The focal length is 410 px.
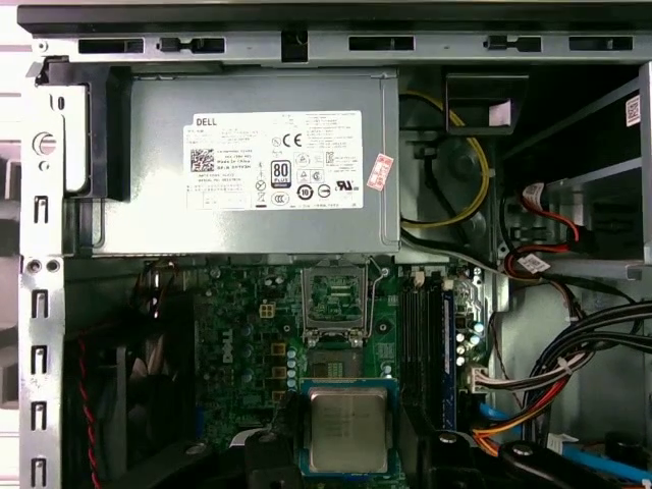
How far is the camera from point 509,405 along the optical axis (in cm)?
32.7

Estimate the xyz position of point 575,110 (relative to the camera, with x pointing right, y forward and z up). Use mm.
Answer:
(144, 230, 81)

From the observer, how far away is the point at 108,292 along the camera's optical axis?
0.710 ft

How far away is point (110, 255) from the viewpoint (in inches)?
6.99

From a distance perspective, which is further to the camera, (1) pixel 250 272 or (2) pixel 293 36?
(1) pixel 250 272

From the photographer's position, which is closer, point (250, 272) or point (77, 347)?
point (77, 347)

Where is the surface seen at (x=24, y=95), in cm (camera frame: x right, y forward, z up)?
(-12.1, 16.2, 6.3)

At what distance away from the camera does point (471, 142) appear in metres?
0.244

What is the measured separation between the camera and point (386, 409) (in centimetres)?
15.2

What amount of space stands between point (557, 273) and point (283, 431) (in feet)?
0.646

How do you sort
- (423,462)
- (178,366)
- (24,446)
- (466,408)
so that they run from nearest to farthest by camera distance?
(423,462)
(24,446)
(178,366)
(466,408)

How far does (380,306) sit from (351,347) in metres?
0.039

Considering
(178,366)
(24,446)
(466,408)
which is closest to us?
(24,446)

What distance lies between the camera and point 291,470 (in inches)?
3.64

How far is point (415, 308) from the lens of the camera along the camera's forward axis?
0.310 meters

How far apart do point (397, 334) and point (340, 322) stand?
1.81 inches

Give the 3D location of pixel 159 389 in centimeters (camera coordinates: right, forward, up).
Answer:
(-8.8, 21.3, -7.4)

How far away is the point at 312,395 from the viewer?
0.153 metres

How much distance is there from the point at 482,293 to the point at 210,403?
0.229 metres

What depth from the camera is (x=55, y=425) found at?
15.8 cm

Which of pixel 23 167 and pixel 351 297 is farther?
pixel 351 297

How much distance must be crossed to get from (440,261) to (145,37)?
246 mm

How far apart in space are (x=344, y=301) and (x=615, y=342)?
178mm
